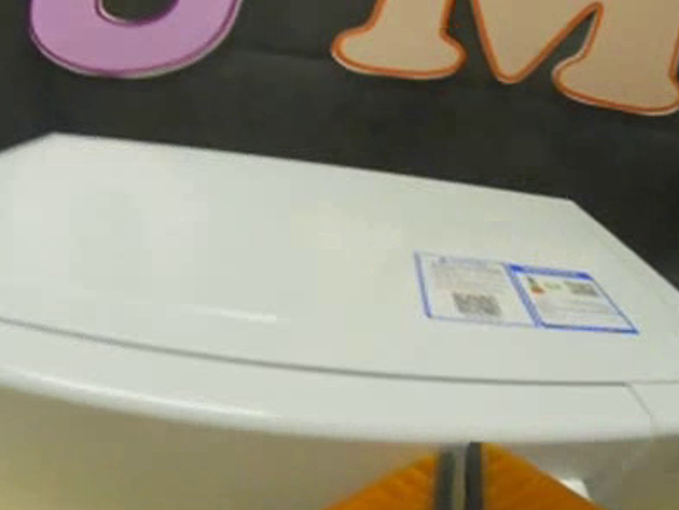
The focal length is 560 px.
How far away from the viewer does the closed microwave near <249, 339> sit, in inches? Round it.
roughly 7 in
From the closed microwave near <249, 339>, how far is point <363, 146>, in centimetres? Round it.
roughly 39 cm
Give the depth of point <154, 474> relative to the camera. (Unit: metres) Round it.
roughly 0.15 m
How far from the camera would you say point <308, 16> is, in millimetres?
roughly 469 mm
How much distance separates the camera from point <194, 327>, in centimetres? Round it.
roughly 17 cm
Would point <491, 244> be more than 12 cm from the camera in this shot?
yes
